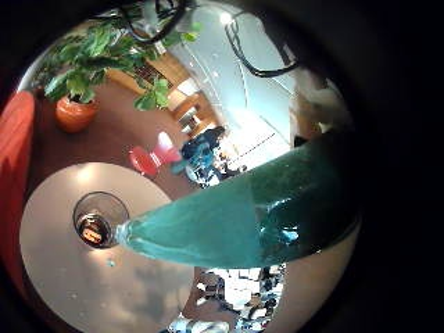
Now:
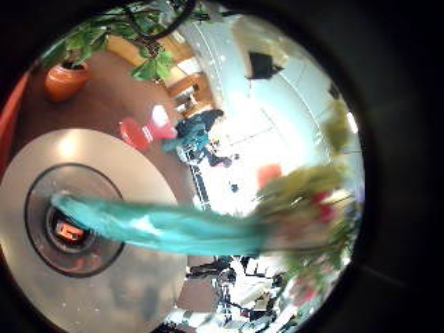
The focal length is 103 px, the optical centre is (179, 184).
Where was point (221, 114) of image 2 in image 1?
[222, 131]
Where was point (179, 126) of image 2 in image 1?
[185, 148]
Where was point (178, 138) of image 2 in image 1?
[185, 159]
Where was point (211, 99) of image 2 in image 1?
[213, 116]
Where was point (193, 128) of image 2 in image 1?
[198, 148]
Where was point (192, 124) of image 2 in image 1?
[196, 144]
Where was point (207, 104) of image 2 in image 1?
[210, 122]
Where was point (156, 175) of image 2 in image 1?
[161, 197]
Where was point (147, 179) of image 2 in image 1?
[153, 201]
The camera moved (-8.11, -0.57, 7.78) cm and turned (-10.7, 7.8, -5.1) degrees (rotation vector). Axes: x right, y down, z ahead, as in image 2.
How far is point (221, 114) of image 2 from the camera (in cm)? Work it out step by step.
In image 1: (222, 131)
Lens distortion: too large to triangulate
Depth by eye: about 184.2 cm
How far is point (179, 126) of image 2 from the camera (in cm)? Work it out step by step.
In image 1: (185, 148)
Lens distortion: too large to triangulate
Depth by eye: about 216.6 cm
